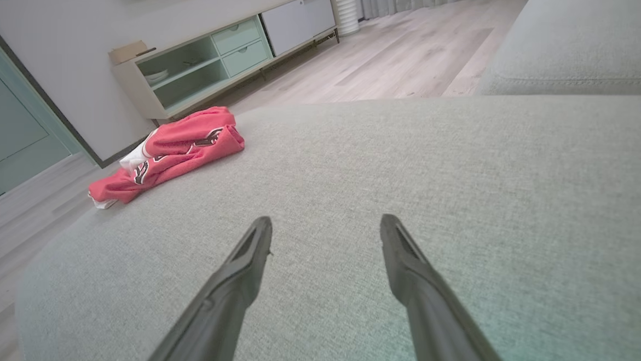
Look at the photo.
- the spot at pixel 324,253 z-depth (inches): 6.6
- the spot at pixel 260,133 z-depth (inches): 15.2
- the spot at pixel 47,149 z-depth (inches): 89.9
- the spot at pixel 495,121 z-depth (inches): 9.3
- the spot at pixel 500,6 z-depth (inches): 89.0
- the spot at pixel 310,78 z-depth (inches): 81.7
- the spot at pixel 264,349 camera range (inches): 5.3
- point-to-point distance the spot at pixel 310,78–the spot at pixel 495,121 (inches): 78.1
